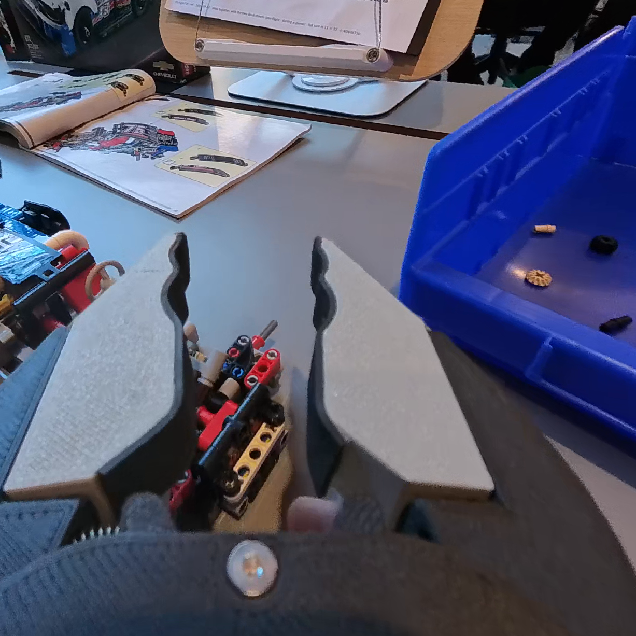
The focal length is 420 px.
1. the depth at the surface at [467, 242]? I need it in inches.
9.5 inches.
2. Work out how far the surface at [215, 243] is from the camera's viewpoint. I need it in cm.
29.5 centimetres.
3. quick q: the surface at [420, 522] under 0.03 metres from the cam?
No.
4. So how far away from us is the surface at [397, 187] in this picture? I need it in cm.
35.4 centimetres.
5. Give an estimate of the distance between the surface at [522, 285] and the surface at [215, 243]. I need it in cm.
19.9 centimetres.
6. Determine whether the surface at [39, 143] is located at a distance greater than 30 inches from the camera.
No.
